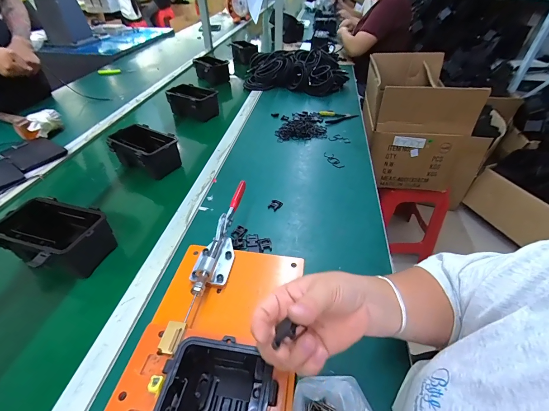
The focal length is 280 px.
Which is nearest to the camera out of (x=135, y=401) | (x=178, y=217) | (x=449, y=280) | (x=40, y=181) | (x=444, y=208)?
(x=135, y=401)

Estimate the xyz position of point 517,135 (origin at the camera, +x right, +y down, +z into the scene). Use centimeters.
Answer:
(173.7, -49.9, 196.9)

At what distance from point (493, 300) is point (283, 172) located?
1.703 ft

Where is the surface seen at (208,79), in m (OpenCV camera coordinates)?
(-0.331, -0.631, 1.375)

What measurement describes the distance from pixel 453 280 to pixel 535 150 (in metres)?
2.006

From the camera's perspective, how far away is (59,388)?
1.403ft

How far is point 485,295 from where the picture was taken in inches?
11.26

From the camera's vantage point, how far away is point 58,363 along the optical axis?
17.45 inches

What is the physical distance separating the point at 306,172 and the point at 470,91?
641mm

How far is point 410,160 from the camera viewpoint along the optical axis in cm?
103.6

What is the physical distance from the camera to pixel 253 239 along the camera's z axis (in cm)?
53.8

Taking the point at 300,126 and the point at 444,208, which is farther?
the point at 444,208

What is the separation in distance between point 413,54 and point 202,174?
3.633 ft

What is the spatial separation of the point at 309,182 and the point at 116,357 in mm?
513

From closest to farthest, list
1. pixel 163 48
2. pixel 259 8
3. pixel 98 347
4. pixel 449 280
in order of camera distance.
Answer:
1. pixel 449 280
2. pixel 98 347
3. pixel 259 8
4. pixel 163 48

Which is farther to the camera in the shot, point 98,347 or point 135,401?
point 98,347

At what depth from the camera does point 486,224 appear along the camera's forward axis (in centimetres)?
171.7

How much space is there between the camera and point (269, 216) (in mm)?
596

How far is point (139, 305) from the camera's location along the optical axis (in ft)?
1.436

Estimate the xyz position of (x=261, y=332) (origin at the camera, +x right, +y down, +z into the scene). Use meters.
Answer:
(-0.011, 0.100, 0.217)

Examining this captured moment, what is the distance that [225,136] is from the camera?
2.826 ft

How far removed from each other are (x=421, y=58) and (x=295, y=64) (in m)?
0.582

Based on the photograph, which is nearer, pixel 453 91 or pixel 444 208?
pixel 453 91
